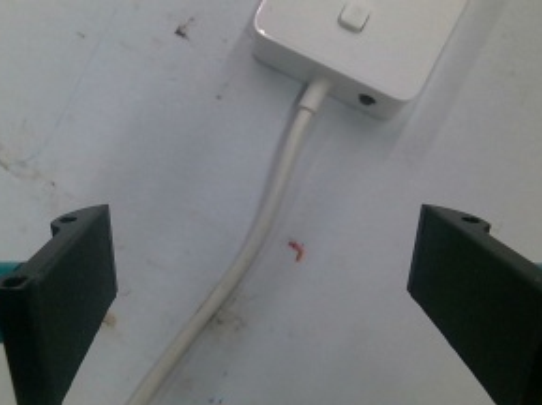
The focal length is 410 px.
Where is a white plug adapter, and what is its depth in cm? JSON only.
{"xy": [366, 42], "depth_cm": 19.0}
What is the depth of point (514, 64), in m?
0.21
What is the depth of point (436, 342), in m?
0.21
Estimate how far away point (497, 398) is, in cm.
7.9
